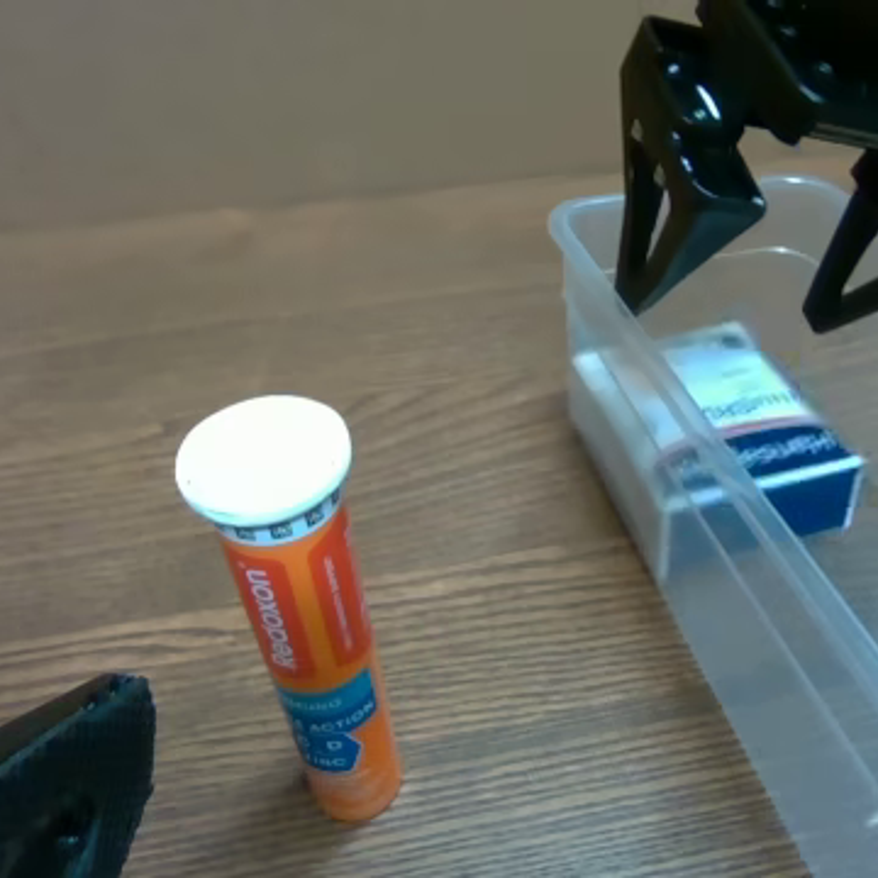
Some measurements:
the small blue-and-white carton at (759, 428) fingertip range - 0.22 m
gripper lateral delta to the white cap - left: 0.05 m
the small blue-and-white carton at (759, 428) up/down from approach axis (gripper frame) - down: 0.05 m
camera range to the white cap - 0.15 m
